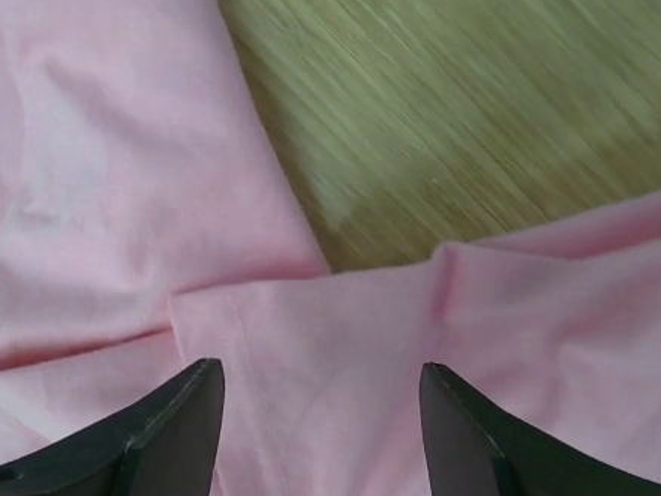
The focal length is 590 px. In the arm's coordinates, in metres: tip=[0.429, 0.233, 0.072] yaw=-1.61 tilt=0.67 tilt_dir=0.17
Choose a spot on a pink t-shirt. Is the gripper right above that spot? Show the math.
Pink t-shirt: at (326, 410)
Where the gripper would land: (338, 335)
Error right in the image ≈ -0.004 m
Error up in the image ≈ -0.026 m
Image right, in the arm's axes = (cos(yaw), sin(yaw)) = (cos(-1.61), sin(-1.61)) = (-0.039, -0.999)
Image up, in the arm's axes = (-sin(yaw), cos(yaw)) = (0.999, -0.039)
Move = error right × image right + error up × image up = -0.004 × (-0.039, -0.999) + (-0.026) × (0.999, -0.039) = (-0.026, 0.005) m
New position = tip + move = (0.429, 0.233) + (-0.026, 0.005) = (0.403, 0.238) m
Length of the move = √((-0.026)² + 0.005²) = 0.026 m
Lined up (within 0.02 m)? 0.026 ≥ 0.02, so no
